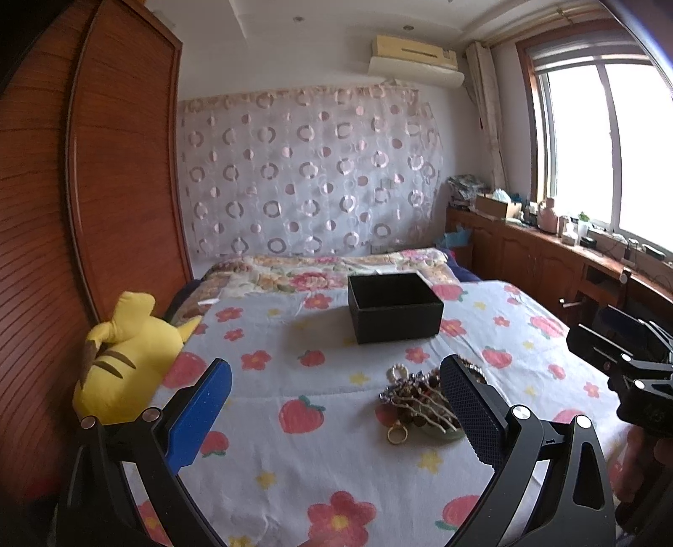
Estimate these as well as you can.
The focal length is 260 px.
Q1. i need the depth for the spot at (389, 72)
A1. 161.4 centimeters

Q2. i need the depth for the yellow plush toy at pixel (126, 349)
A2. 46.0 centimeters

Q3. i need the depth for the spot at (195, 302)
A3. 97.1 centimeters

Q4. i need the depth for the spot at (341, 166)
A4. 200.0 centimeters

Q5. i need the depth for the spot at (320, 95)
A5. 172.7 centimeters

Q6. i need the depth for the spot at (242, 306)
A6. 48.5 centimeters

